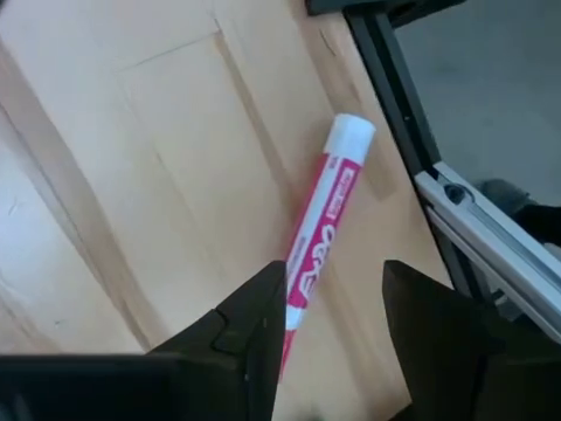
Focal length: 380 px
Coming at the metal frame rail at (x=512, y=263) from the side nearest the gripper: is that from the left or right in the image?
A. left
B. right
A. left
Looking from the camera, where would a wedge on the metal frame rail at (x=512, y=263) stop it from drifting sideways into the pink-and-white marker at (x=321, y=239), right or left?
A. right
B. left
B. left
